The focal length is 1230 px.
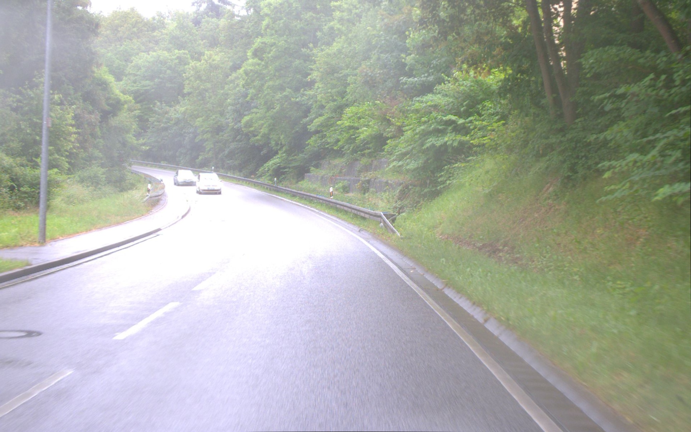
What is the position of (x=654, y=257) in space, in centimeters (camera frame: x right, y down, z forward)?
(492, 72, 1949)

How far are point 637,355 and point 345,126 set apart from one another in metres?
64.1

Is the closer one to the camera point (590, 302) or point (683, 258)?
point (590, 302)

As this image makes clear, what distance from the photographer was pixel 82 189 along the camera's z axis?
5870 centimetres

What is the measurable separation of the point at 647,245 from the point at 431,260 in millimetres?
4476

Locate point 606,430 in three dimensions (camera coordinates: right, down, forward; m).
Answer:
(1.71, 1.41, 7.99)

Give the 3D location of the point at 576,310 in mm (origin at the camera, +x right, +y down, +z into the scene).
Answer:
(2501, 1049, 13211)

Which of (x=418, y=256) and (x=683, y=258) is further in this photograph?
(x=418, y=256)

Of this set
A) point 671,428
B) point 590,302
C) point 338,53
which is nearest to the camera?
point 671,428

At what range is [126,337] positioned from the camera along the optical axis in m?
12.5

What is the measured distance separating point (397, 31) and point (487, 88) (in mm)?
11616

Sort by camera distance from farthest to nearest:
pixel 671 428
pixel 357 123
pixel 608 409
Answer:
pixel 357 123 → pixel 608 409 → pixel 671 428

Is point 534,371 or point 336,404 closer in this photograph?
point 336,404

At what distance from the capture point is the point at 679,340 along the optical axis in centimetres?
1140

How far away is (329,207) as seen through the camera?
65950 mm

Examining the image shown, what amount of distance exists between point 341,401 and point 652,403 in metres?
2.18

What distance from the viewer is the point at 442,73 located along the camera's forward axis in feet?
164

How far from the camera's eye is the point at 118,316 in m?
14.7

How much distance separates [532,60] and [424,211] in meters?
13.3

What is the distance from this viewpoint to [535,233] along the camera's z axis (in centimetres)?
2776

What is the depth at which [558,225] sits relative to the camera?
27.2 m

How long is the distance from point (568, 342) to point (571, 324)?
120 cm

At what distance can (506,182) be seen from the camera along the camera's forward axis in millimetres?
33953
